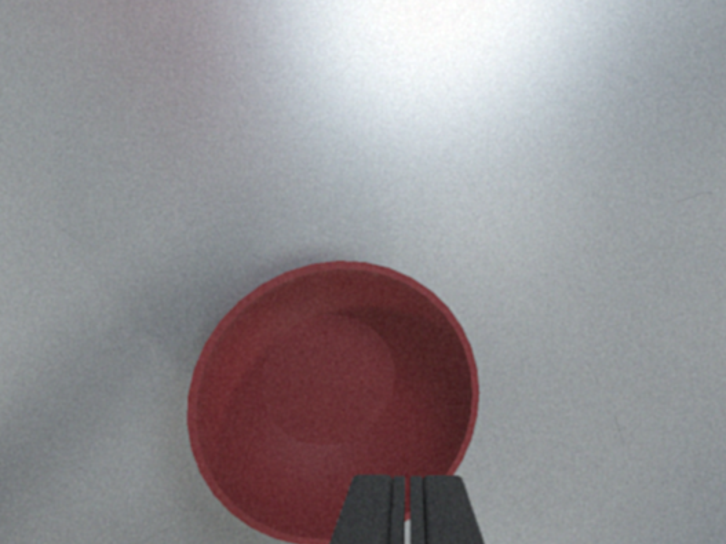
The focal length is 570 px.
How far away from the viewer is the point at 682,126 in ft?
0.884

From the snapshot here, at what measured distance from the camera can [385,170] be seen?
24.3 centimetres

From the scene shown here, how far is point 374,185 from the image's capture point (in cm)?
24.3

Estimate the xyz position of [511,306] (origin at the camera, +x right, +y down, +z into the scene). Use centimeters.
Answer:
(7.0, 1.6, 26.0)

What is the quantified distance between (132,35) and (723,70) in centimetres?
26.9

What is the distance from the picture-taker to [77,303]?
22.5cm

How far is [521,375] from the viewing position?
0.264 m

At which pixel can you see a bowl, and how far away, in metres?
(328, 395), 0.243 metres

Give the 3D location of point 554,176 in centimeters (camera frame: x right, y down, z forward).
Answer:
(8.9, -4.4, 25.9)

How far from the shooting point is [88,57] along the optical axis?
0.219m

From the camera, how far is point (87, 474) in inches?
9.10

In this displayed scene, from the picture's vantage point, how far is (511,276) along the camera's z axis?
0.259 metres

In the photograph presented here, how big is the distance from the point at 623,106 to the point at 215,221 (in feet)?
0.633
